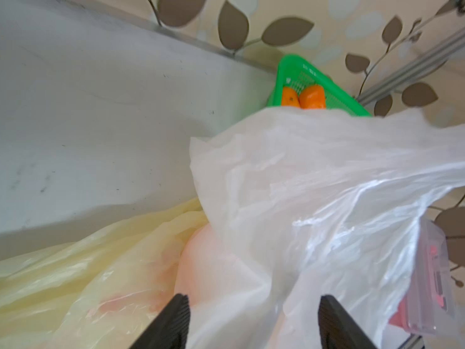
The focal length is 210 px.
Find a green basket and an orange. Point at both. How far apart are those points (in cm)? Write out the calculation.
Green basket: at (298, 74), depth ≈ 46.0 cm
Orange: at (313, 94), depth ≈ 45.2 cm
Offset across the image ≈ 5.3 cm
Depth offset = 46.0 − 45.2 = 0.8 cm
Distance = √(offset across the image² + depth offset²) = √(5.3² + 0.8²) = 5.4 cm
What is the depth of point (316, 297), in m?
0.118
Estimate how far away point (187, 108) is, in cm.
37.9
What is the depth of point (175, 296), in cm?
8.8
